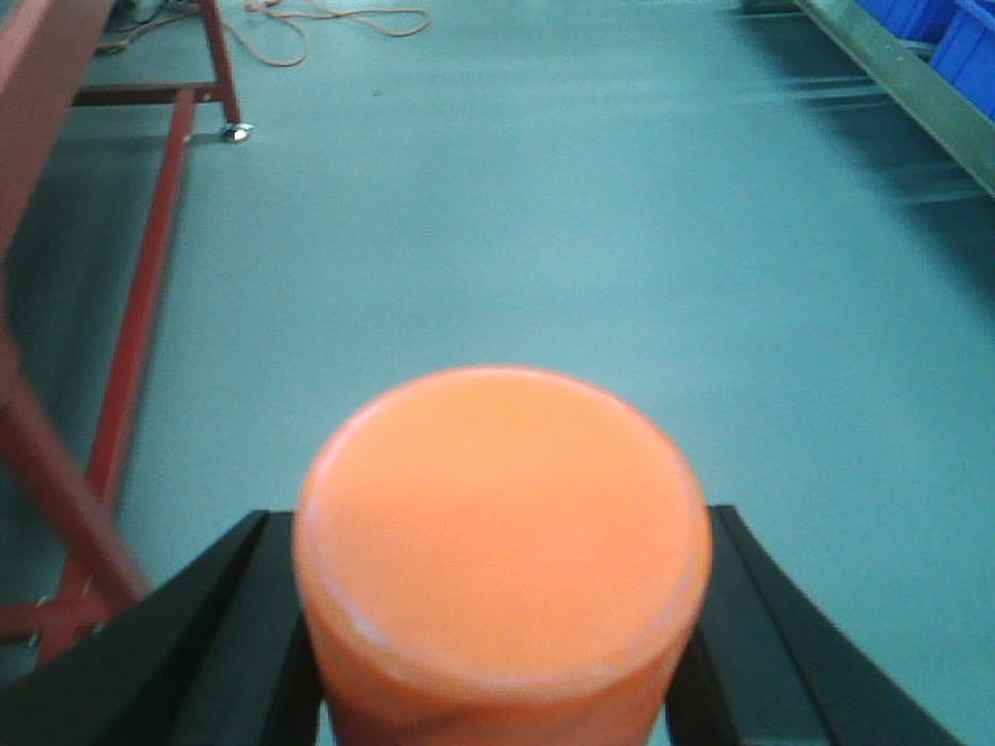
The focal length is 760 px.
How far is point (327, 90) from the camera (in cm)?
220.7
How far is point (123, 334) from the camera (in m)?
1.34
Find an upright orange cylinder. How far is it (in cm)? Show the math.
Pixel: (502, 512)
Edges: (294, 555), (711, 555)
Apparent size = 711 - 294 = 417 px
Actual size ≈ 5.2 cm
Distance = focal length * actual size / apparent size = 760 * 5.2 / 417 = 9.5 cm
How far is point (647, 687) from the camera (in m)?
0.09
